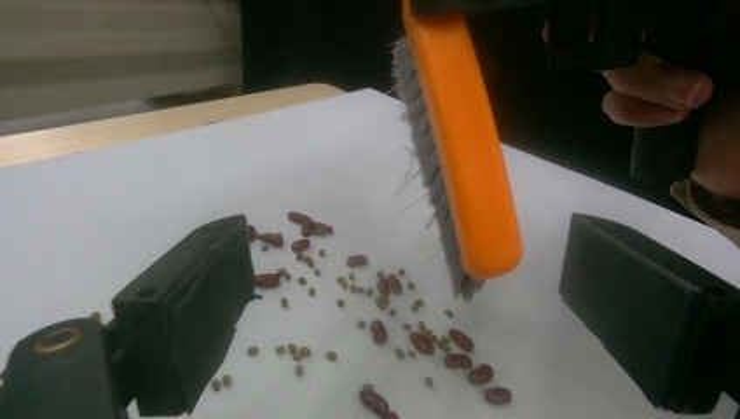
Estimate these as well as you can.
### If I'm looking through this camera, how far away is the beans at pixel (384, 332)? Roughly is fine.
22cm from the camera.

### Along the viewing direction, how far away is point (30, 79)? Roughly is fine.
Roughly 112cm.

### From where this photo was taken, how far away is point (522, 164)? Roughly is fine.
I'd say 46cm.

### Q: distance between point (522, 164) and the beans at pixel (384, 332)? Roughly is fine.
That's roughly 32cm.

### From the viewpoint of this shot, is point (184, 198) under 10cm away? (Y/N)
N

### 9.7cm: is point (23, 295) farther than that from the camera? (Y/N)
Y

